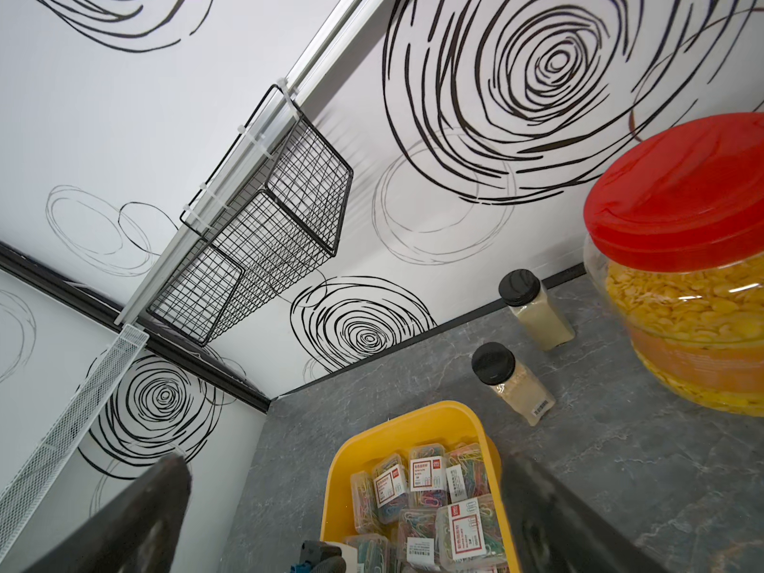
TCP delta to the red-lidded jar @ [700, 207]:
20.5 cm right, 4.3 cm up, 12.4 cm forward.
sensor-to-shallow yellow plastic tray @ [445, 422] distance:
41.0 cm.
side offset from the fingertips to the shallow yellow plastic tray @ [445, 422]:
12.6 cm right.
